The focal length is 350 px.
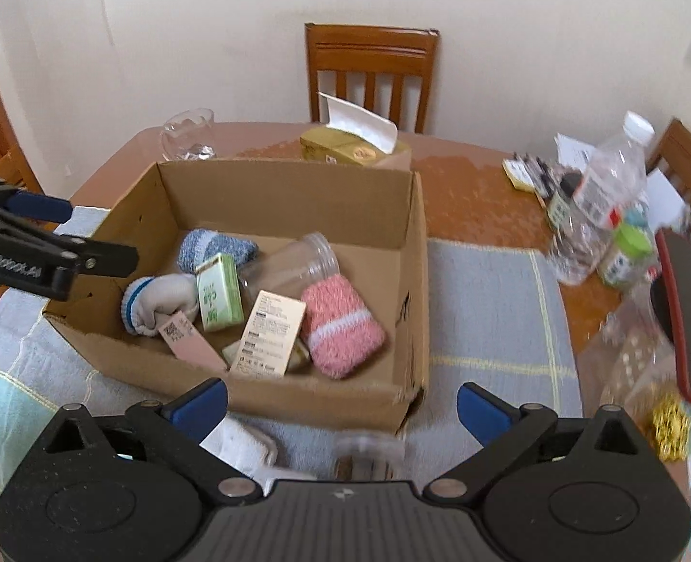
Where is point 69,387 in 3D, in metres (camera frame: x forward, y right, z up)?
(0.273, -0.282, -0.104)

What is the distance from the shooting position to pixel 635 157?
243 mm

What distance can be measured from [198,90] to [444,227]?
1.098m

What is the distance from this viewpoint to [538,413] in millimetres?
80

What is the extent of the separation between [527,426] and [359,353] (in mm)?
213

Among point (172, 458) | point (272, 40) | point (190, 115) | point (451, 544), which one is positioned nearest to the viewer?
point (451, 544)

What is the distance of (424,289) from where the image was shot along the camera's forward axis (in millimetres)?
229

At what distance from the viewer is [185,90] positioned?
1.072 metres

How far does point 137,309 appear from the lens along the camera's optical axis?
0.294m

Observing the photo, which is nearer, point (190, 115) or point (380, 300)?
point (380, 300)

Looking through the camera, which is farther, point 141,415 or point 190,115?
point 190,115

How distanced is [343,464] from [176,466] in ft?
0.605

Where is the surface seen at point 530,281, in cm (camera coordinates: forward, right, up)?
(37.0, 21.1, 0.1)

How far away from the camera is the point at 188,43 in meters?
0.931

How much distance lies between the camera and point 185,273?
0.346 m

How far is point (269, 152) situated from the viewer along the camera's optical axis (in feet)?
1.819

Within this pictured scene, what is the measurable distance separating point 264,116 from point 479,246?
3.305ft

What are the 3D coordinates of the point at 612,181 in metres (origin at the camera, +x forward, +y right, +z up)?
(0.267, 0.260, 0.101)

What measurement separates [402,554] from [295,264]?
0.964ft

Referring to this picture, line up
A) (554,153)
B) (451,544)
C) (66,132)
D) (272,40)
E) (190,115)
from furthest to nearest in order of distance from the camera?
(66,132) → (554,153) → (272,40) → (190,115) → (451,544)

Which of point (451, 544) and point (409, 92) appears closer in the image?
point (451, 544)

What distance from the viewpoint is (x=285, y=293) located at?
0.318 metres

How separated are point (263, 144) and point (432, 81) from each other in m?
0.680
